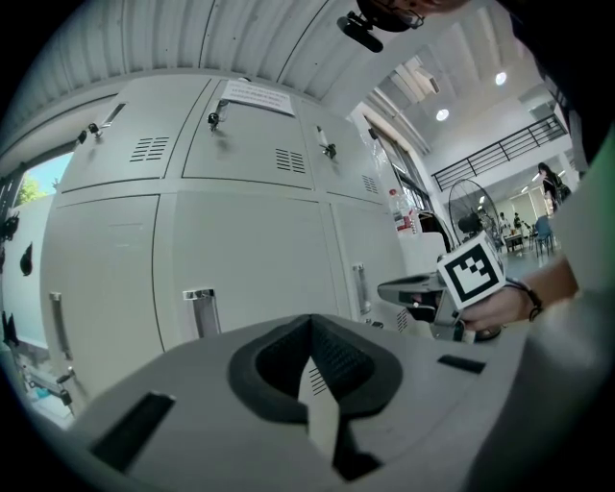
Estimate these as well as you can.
Tell me the distance from the viewpoint to the point at (x=386, y=140). Answer in m.
approx. 3.641 m
What's the length of the vector from the point at (x=432, y=289) to the point at (x=243, y=192)? Answer in m.
approx. 0.320 m
Say how much deeper the point at (x=394, y=158) sits than the point at (x=256, y=334). Answer in m.
approx. 3.086 m
Based on this photo, what's the distance between the point at (x=344, y=233) and the point at (x=200, y=301)? Answer in m.
approx. 0.294 m
I need to know which of the point at (x=200, y=301) and the point at (x=344, y=233) is farther from the camera.
the point at (x=344, y=233)
Given 0.17 m, is the point at (x=243, y=192) nearer the camera than that?
no
Can you estimate how far the point at (x=256, y=334) is from the point at (x=386, y=140)? Answer in m.
approx. 5.471 m
What depth does the camera see the point at (x=432, y=289) at? Answer in m.
approx. 0.152 m
